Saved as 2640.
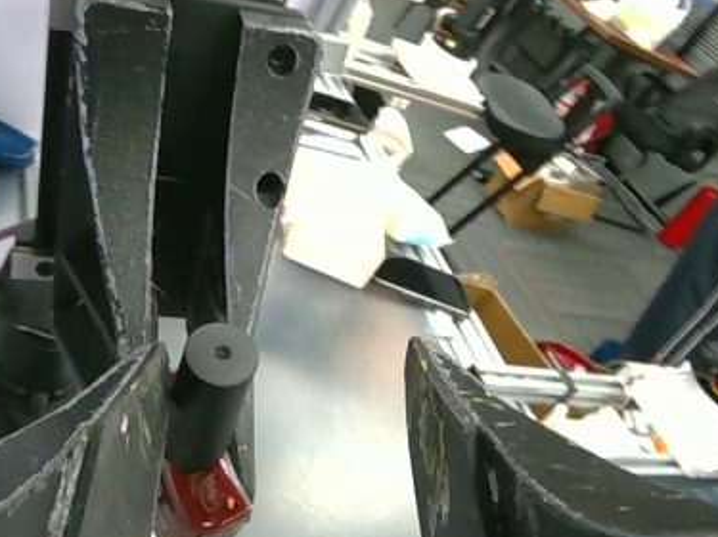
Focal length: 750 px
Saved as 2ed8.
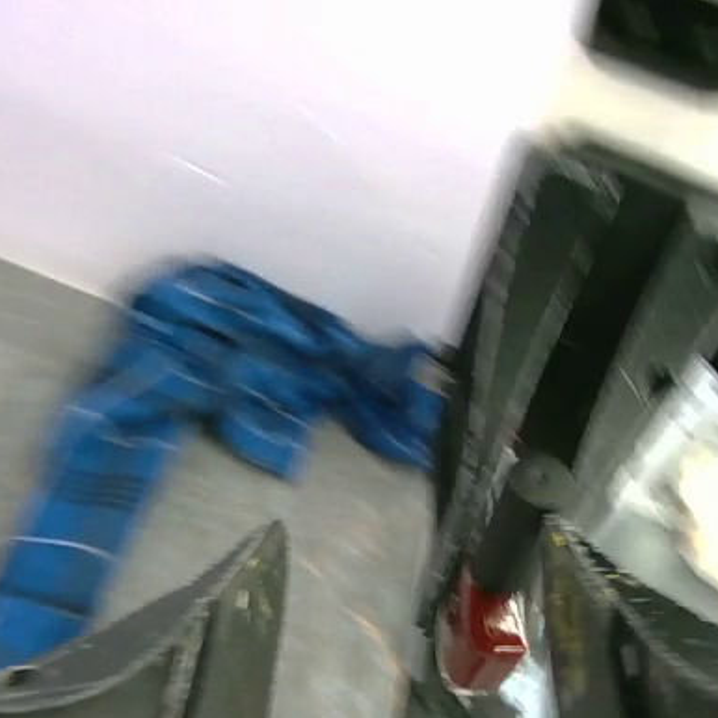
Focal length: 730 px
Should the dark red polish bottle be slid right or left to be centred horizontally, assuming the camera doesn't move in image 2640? right
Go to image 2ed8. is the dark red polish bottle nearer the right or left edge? right
